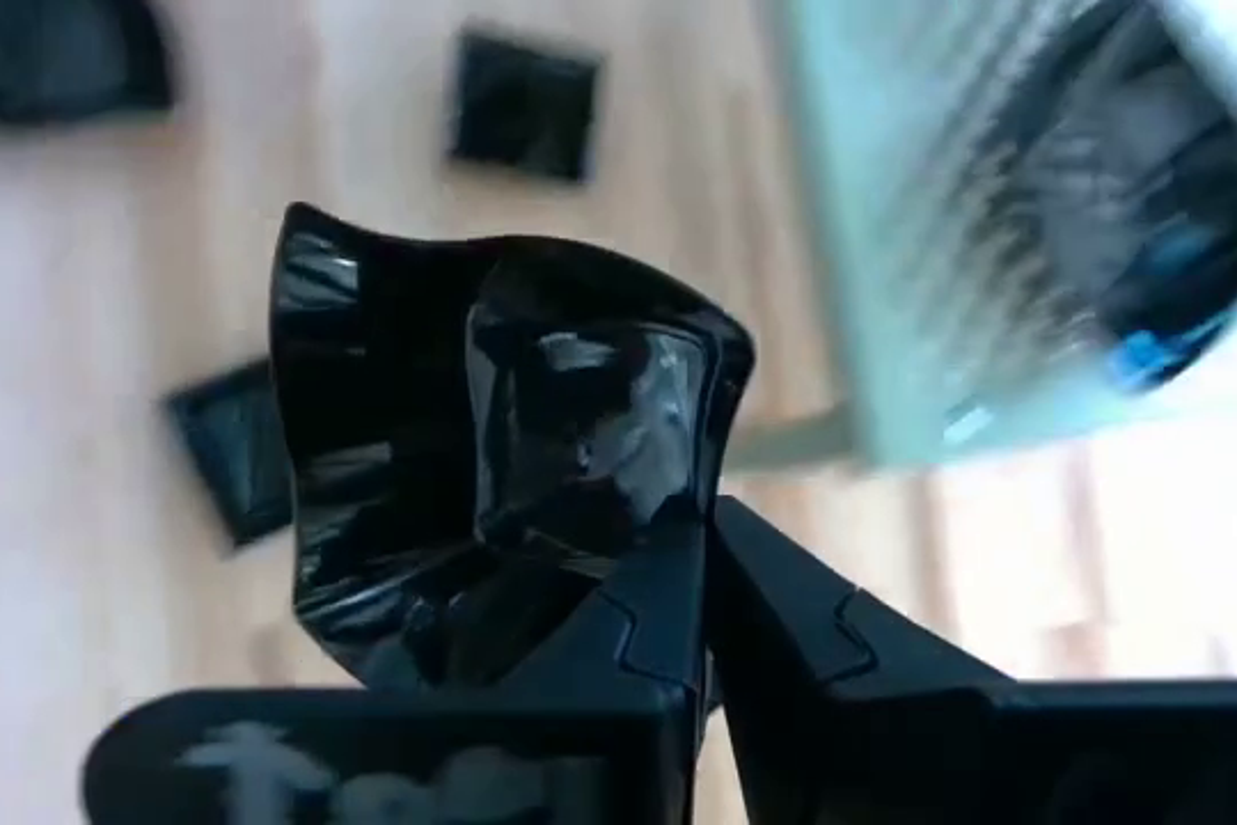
The breadth of the small square black plate seen at (x=525, y=88) is about 2.3 in.
